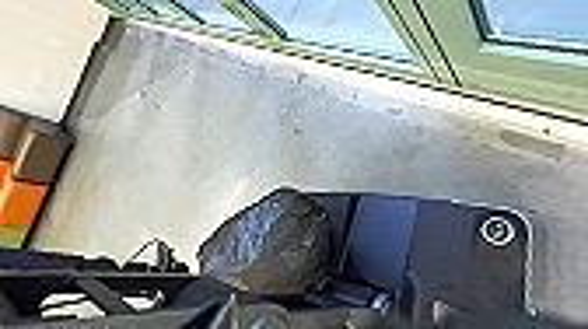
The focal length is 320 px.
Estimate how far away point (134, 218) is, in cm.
212.7
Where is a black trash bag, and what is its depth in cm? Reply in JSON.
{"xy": [264, 253], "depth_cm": 70.7}
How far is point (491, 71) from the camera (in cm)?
79.5
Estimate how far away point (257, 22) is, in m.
1.423
